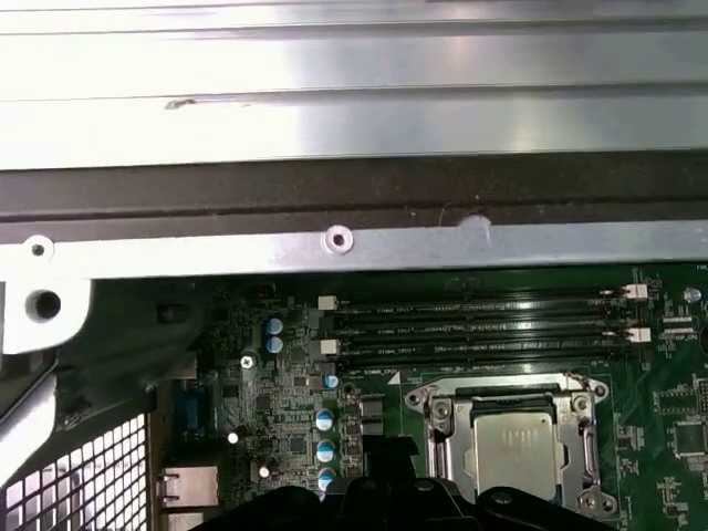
Prompt: how much farther is the spot at (x=71, y=35) compared to the spot at (x=218, y=360)
Response: Something like 3.3 centimetres.

Prompt: Camera-to-spot at (x=583, y=180) range?
Response: The depth is 7.3 centimetres.

Prompt: How far do you reckon the spot at (x=583, y=180) is from the spot at (x=512, y=435)?
Response: Looks like 17.0 centimetres.

Prompt: camera to the spot at (x=248, y=429) distance pls
Response: 21.6 centimetres from the camera.

